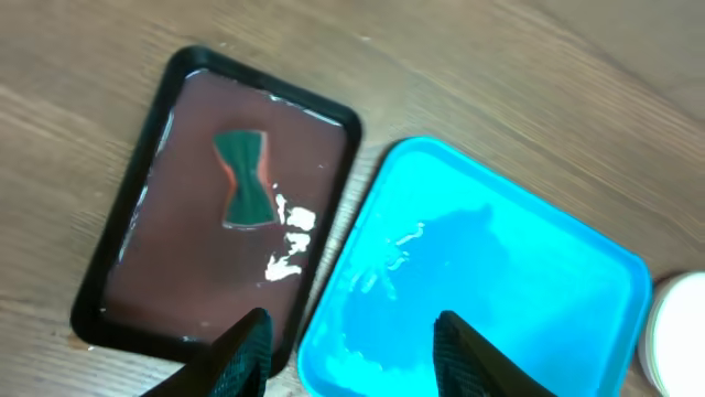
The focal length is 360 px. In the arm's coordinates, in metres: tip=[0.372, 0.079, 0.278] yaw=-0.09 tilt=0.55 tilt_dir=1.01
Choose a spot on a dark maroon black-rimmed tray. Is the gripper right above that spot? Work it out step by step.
Dark maroon black-rimmed tray: at (165, 265)
Spot straight below the gripper: (279, 239)
Offset right in the picture ≈ -0.105 m
Offset up in the picture ≈ -0.024 m
Picture right, in the arm's axes = (cos(yaw), sin(yaw)) = (cos(-0.09), sin(-0.09)) = (0.996, -0.090)
Picture up, in the arm's axes = (-sin(yaw), cos(yaw)) = (0.090, 0.996)
Move = offset right × picture right + offset up × picture up = -0.105 × (0.996, -0.090) + (-0.024) × (0.090, 0.996) = (-0.107, -0.014) m
Target = tip + move = (0.372, 0.079) + (-0.107, -0.014) = (0.265, 0.065) m
Length of the move = √((-0.107)² + (-0.014)²) = 0.108 m
Lined up (within 0.02 m)? 0.108 ≥ 0.02, so no
